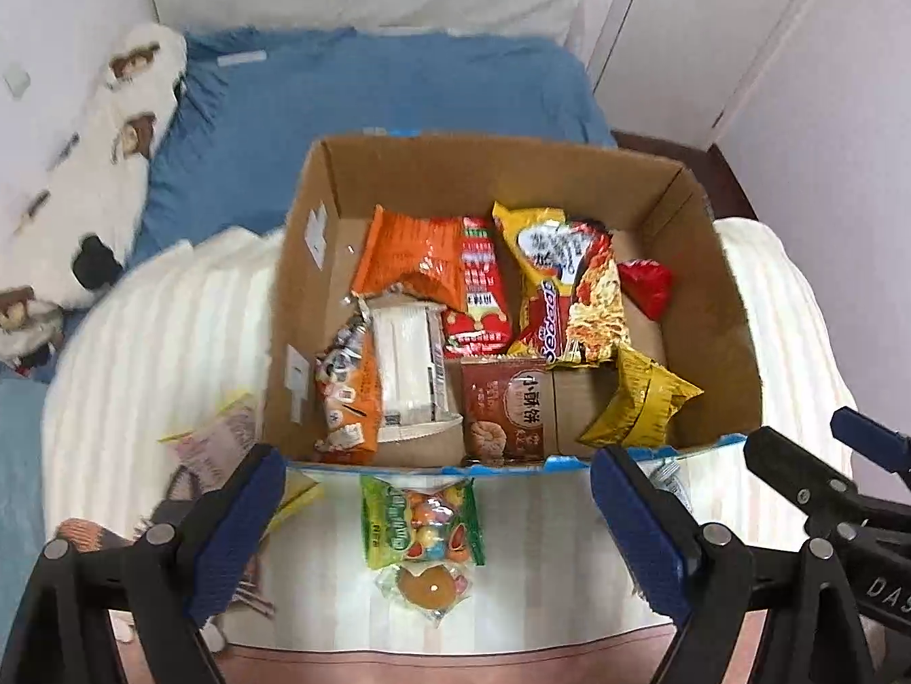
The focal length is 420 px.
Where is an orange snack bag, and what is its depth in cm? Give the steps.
Position in the image: (412, 255)
Edge pixels: (364, 249), (462, 265)
Span in pixels = √((462 − 364)² + (265 − 249)²) = 99 px
Actual span ≈ 8.6 cm
Depth = focal length × actual span ÷ span in pixels = 420 × 8.6 ÷ 99 = 36.5 cm
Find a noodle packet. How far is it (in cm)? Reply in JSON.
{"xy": [574, 311], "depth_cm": 32.5}
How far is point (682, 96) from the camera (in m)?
1.523
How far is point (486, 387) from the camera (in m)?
0.309
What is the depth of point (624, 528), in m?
0.084
